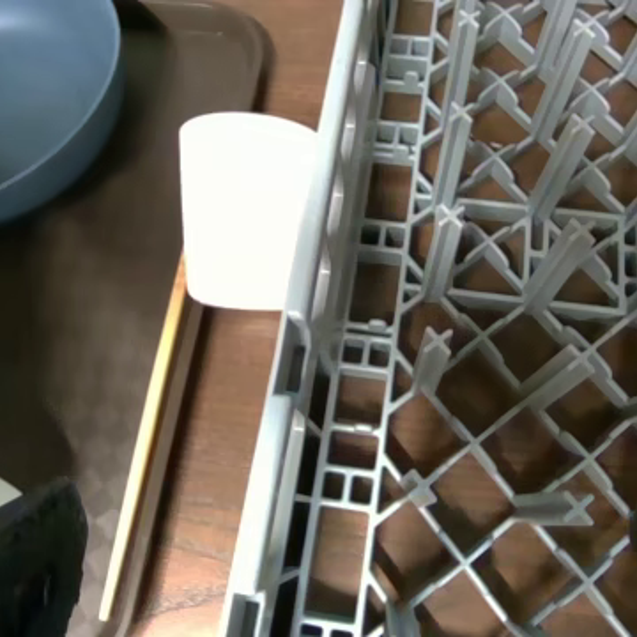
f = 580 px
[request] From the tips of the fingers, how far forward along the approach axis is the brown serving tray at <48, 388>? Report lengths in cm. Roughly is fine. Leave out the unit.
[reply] 19
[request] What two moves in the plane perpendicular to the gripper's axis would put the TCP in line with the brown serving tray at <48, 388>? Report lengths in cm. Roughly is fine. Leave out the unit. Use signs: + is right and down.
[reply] -16, 9
